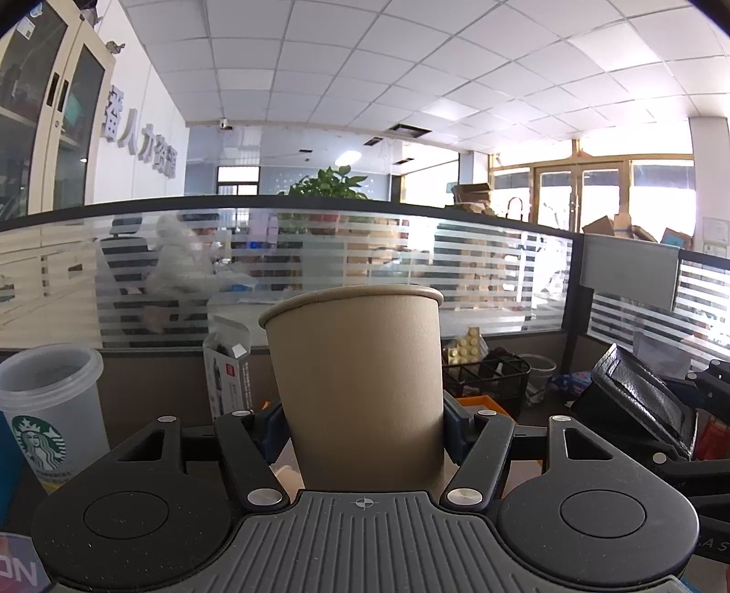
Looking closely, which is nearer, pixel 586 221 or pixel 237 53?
pixel 237 53

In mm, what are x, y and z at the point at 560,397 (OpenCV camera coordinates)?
(381, 163, 574)

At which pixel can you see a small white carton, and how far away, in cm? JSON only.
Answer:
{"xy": [227, 378], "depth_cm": 40.7}

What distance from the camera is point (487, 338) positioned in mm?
592

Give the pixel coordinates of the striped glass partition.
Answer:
(410, 264)

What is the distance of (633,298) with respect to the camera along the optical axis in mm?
506

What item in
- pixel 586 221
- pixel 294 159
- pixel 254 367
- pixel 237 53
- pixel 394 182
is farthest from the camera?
pixel 394 182

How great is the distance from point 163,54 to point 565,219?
4926mm

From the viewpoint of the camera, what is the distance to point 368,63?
243.7 centimetres

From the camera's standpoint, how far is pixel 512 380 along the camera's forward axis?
50.7 cm

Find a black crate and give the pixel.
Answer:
[493,378]

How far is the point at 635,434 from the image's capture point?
0.12 metres

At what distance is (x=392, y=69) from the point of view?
8.365 ft

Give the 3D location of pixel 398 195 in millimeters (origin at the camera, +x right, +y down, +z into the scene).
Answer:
(537, -1960, 5370)

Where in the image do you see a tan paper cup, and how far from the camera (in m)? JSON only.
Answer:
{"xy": [358, 378], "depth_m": 0.094}

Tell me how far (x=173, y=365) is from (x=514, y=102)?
12.812ft

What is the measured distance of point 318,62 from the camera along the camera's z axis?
2.44m

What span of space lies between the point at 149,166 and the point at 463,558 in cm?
356.0

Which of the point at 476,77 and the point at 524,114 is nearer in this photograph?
the point at 476,77

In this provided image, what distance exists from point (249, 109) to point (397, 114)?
189.0 cm

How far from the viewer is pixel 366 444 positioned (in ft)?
0.31
